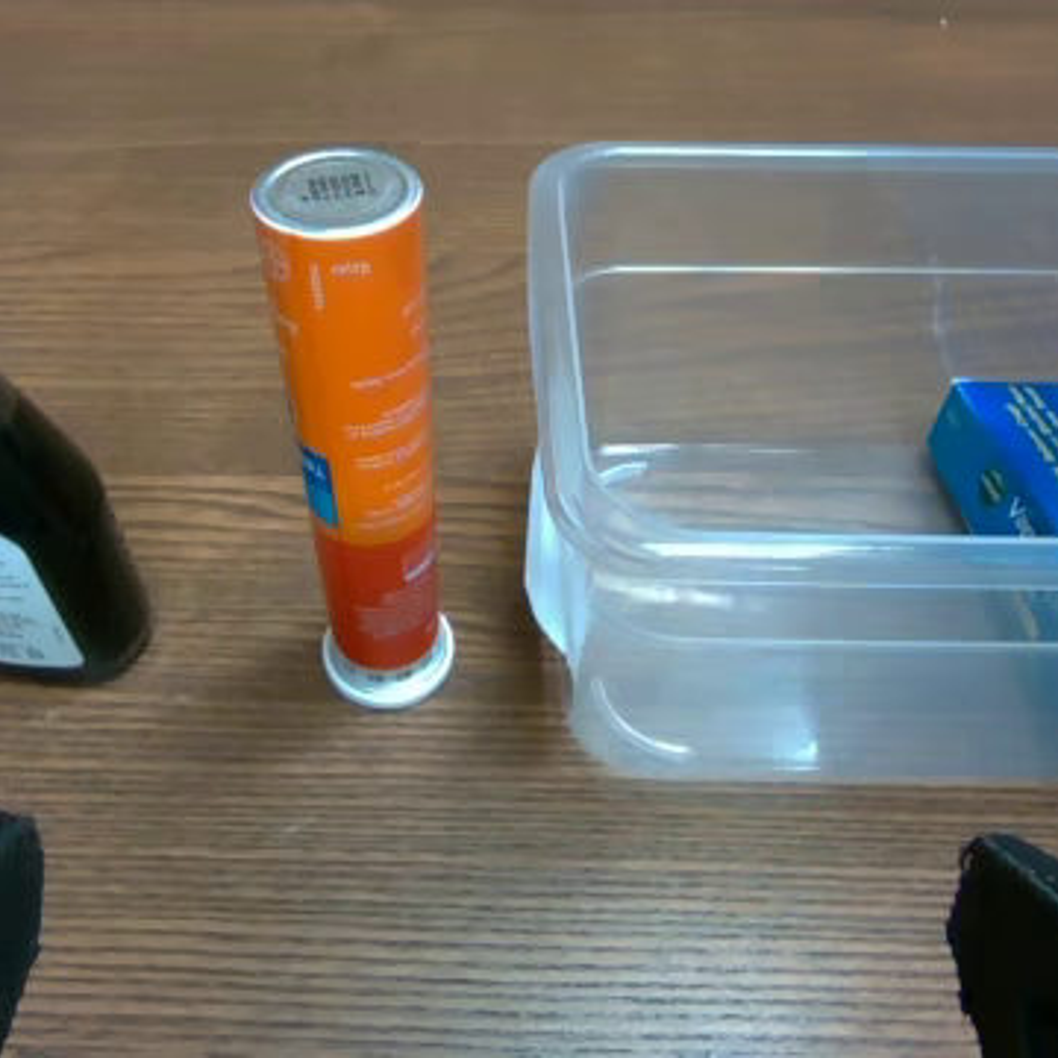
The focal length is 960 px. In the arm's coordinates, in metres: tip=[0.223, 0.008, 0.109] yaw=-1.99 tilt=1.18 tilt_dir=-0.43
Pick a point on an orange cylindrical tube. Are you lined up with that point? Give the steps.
Orange cylindrical tube: at (336, 201)
Spot straight below the gripper: below the picture
Offset right in the picture: about -0.025 m
Offset up in the picture: about 0.100 m
Picture right, in the arm's axes = (cos(yaw), sin(yaw)) = (cos(-1.99), sin(-1.99)) = (-0.407, -0.913)
Picture up, in the arm's axes = (-sin(yaw), cos(yaw)) = (0.913, -0.407)
Move = offset right * picture right + offset up * picture up = -0.025 * (-0.407, -0.913) + 0.100 * (0.913, -0.407) = (0.101, -0.018) m
New position = tip + move = (0.223, 0.008) + (0.101, -0.018) = (0.324, -0.010) m
Distance to move = sqrt(0.101^2 + (-0.018)^2) = 0.103 m
Lined up (within 0.02 m)? 0.103 >= 0.02, so no
